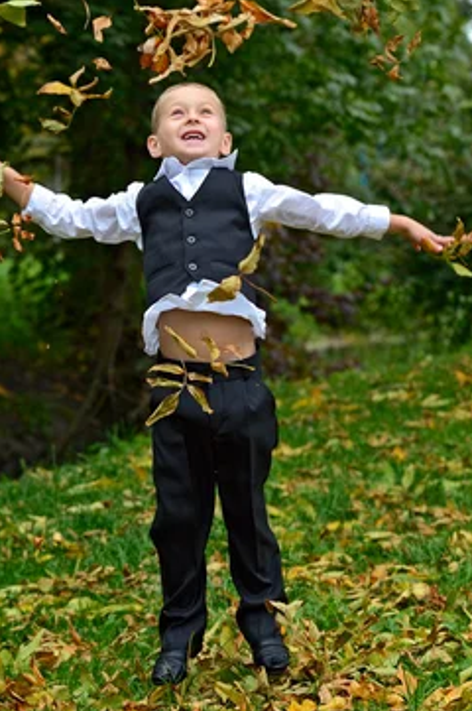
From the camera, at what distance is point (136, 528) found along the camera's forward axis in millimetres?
6409

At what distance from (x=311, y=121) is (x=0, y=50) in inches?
116

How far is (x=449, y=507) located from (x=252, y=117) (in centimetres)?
542

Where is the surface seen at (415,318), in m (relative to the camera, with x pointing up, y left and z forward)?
(0.45, -2.14, 16.70)

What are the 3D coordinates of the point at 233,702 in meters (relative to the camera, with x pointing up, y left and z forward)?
(-0.97, 0.01, 3.99)

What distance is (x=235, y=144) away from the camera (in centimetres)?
1089

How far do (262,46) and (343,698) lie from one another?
24.3ft

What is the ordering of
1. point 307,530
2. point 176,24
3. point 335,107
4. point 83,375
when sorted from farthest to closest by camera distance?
point 83,375 → point 335,107 → point 307,530 → point 176,24

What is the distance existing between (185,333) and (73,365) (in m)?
10.7

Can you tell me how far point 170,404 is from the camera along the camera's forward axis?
3.77 m

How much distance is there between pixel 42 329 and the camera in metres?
14.5

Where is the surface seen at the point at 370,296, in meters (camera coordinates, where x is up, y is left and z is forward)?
(0.69, -1.56, 16.25)

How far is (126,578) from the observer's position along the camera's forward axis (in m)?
5.61

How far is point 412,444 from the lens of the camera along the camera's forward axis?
7.86m

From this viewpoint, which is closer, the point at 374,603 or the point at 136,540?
the point at 374,603

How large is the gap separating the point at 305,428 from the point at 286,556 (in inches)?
121

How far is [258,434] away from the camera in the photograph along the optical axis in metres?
4.01

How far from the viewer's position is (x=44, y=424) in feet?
42.0

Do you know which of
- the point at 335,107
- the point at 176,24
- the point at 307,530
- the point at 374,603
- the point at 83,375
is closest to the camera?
the point at 176,24

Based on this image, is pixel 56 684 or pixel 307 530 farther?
pixel 307 530

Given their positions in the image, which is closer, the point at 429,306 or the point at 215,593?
the point at 215,593

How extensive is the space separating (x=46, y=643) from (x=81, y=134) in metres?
7.86

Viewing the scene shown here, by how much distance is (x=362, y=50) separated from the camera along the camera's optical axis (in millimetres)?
12027
